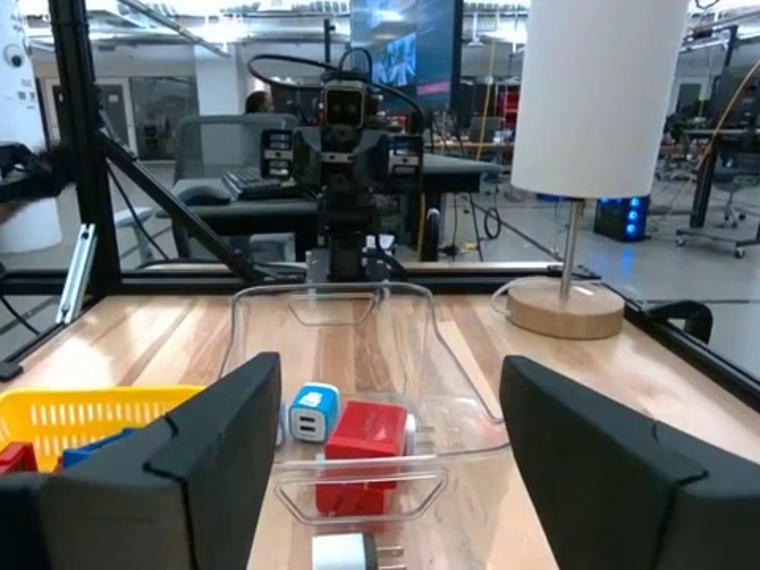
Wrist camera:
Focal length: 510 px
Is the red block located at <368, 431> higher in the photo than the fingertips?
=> No.
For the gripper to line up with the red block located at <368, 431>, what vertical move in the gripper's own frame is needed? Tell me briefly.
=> Around 14.6 centimeters down, I think.
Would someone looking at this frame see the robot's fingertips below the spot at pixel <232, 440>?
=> No.
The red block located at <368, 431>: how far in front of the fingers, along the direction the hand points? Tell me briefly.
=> Around 18.1 centimeters forward.
